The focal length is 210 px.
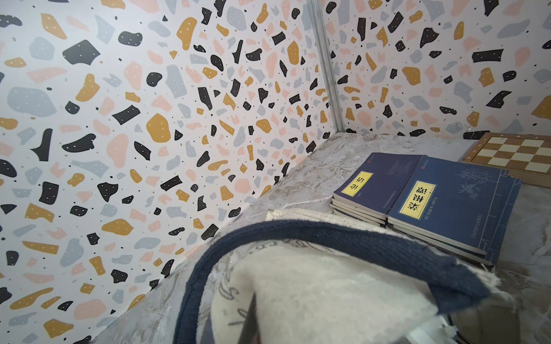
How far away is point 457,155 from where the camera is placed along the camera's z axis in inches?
21.15

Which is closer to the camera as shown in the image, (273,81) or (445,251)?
(445,251)

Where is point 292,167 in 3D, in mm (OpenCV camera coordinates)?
(67, -14, 821)

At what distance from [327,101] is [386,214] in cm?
58.8

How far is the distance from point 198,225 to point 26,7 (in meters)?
0.542

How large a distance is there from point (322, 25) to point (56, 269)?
1003 mm

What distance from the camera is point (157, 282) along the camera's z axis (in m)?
0.576

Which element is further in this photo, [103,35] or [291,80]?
[291,80]

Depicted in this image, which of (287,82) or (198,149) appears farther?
(287,82)

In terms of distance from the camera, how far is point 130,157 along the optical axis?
1.637 feet

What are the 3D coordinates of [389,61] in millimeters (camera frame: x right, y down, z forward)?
(357, -324, 680)

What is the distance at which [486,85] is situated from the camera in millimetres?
550

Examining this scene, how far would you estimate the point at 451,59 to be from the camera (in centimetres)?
57.3

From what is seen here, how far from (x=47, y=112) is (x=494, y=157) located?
91.8 cm

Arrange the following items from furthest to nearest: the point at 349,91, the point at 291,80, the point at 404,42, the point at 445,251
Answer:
1. the point at 349,91
2. the point at 291,80
3. the point at 404,42
4. the point at 445,251

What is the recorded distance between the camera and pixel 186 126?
567mm

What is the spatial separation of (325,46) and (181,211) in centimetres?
73.4

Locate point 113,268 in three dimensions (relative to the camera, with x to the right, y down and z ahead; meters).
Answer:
(-0.416, 0.232, 0.506)

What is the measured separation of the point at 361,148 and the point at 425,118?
207 millimetres

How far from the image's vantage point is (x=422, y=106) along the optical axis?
0.674 meters

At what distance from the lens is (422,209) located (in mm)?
362

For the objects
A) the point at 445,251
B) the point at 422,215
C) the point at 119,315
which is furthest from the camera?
the point at 119,315

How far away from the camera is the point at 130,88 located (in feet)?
1.582
